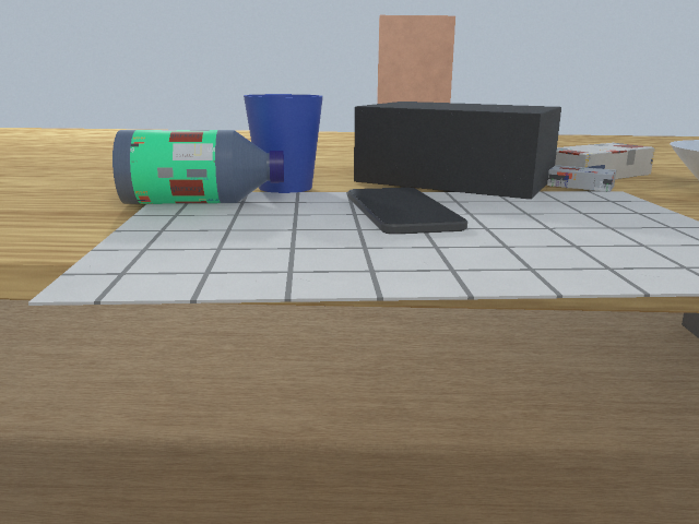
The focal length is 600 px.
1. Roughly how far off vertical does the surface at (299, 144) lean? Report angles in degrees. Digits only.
7
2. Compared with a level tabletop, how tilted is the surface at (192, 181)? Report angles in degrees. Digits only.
76
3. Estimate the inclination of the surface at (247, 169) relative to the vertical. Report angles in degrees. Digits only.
2
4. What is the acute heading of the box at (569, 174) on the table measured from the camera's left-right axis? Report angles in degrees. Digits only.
29
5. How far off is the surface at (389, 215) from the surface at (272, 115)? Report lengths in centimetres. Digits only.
17.8
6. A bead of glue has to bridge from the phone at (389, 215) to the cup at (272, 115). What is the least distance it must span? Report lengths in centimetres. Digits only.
5.3
